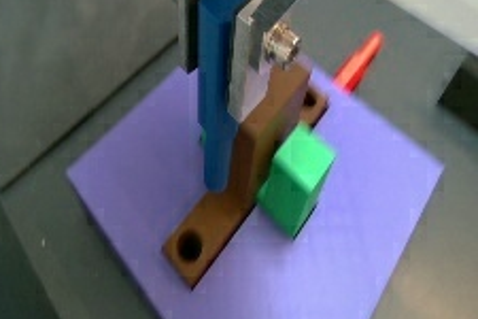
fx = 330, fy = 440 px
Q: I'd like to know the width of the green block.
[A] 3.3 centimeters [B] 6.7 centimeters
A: A
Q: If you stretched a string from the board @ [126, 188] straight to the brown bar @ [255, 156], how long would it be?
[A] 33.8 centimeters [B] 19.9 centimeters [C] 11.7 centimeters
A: C
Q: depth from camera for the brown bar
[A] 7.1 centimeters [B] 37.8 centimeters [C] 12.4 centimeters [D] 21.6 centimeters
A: D
